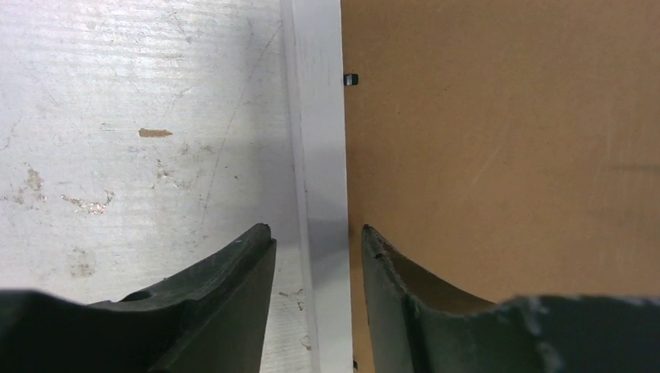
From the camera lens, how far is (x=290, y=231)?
0.565ft

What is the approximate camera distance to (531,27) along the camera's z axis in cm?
15.1

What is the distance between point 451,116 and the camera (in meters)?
0.154

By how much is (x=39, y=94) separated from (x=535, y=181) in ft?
0.718

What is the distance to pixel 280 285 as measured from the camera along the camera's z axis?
0.180m

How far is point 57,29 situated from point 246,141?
0.078 metres

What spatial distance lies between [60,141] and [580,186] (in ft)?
0.794

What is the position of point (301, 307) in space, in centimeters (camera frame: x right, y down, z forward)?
(-1.5, 6.6, 18.7)

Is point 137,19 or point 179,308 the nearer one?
point 179,308

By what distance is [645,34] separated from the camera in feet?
0.533

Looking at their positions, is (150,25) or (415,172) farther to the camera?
(415,172)

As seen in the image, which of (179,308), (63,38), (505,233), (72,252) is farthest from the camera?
(505,233)

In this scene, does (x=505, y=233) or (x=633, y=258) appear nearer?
(x=505, y=233)

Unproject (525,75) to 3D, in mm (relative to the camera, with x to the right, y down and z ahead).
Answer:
(88, -50, 156)

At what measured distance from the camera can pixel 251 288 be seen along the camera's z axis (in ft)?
0.359

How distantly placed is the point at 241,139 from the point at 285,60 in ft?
0.127

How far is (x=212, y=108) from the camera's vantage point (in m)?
0.146

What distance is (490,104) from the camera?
0.514ft

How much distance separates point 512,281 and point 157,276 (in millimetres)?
184

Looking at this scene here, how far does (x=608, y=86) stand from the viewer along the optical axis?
166 millimetres

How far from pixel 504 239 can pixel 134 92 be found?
18.5cm

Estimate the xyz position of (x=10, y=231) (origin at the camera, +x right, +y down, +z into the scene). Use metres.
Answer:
(-0.133, 0.019, 0.142)

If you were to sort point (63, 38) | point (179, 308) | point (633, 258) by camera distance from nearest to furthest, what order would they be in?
1. point (179, 308)
2. point (63, 38)
3. point (633, 258)
